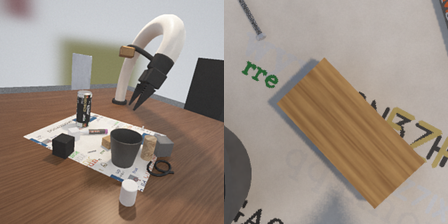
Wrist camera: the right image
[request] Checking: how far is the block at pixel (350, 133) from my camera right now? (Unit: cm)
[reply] The range from the camera to the block at pixel (350, 133) is 24.3 cm.
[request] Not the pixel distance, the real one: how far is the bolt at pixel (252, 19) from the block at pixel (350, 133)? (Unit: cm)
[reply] The vector from the bolt at pixel (252, 19) to the block at pixel (350, 133) has a length of 8.8 cm.
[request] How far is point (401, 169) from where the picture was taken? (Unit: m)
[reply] The distance between the lens and point (401, 169) is 0.240 m.
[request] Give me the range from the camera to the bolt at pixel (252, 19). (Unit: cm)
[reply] The camera is separated from the bolt at pixel (252, 19) by 27.4 cm.
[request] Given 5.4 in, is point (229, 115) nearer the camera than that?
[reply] no
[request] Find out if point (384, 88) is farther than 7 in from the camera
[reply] yes
